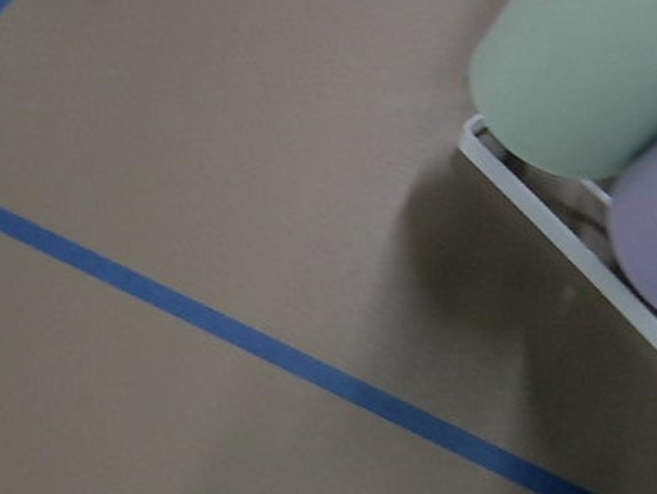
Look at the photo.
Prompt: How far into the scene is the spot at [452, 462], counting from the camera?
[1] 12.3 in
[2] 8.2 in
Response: [1] 12.3 in

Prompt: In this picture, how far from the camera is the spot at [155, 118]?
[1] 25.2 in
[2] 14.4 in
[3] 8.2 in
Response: [2] 14.4 in

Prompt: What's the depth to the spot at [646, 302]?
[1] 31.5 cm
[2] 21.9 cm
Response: [1] 31.5 cm

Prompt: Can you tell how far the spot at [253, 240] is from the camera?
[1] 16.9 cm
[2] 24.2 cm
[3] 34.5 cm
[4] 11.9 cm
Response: [3] 34.5 cm

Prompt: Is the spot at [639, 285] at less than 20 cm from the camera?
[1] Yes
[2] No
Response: [2] No

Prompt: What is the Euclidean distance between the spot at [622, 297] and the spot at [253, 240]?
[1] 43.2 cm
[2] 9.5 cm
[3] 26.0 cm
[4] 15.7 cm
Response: [4] 15.7 cm

